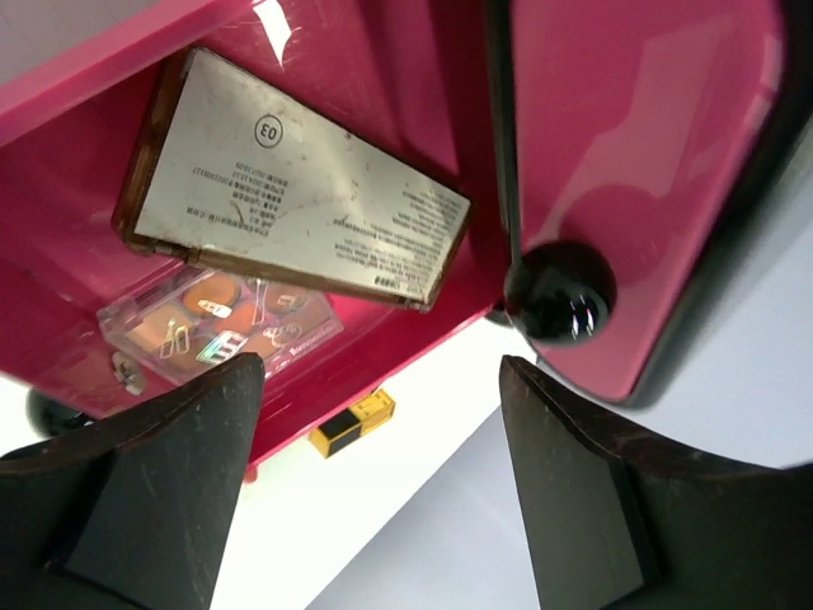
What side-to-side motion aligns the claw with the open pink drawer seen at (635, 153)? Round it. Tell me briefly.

Looks like 0.05 m right.

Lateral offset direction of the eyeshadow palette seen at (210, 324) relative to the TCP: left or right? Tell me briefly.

Looks like left.

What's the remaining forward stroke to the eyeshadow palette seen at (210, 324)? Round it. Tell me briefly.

0.03 m forward.

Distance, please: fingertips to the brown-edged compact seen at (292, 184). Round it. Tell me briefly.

Estimated at 0.06 m.

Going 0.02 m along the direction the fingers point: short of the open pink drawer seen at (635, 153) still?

no

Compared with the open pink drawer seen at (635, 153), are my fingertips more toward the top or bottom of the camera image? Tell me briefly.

The fingertips are closer to the bottom edge than the open pink drawer seen at (635, 153).

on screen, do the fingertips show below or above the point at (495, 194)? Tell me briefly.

The fingertips appear below the point at (495, 194) in the photo.

